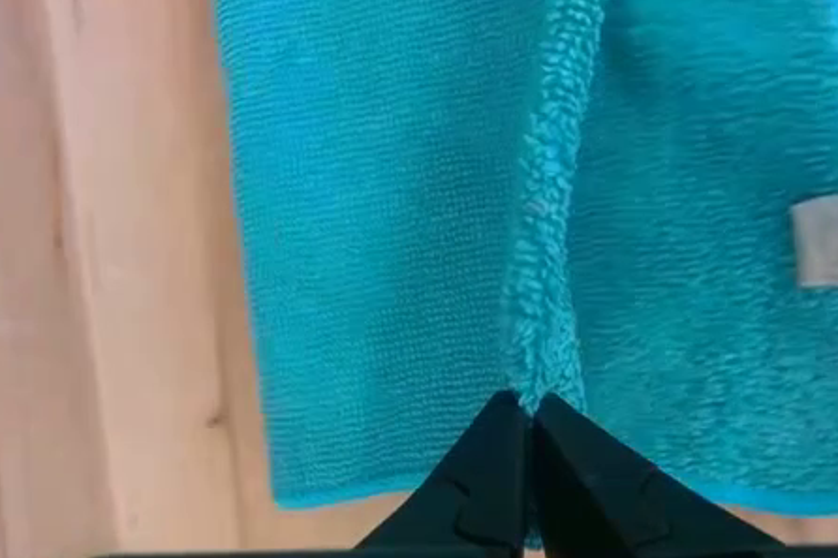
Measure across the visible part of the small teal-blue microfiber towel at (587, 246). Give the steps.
True span ≈ 13.7 cm
Edge pixels: (245, 246), (791, 246)
Span in pixels = 791 − 245 = 546 px
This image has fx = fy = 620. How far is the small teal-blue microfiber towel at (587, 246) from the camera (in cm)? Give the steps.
Depth = focal length × true span / span in pixels = 620 × 13.7 / 546 = 15.6 cm
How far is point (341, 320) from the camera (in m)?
0.161
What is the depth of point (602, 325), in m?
0.144
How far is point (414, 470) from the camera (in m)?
0.155
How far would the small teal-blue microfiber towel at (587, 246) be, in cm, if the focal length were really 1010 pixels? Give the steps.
Depth = focal length × true span / span in pixels = 1010 × 13.7 / 546 = 25.3 cm
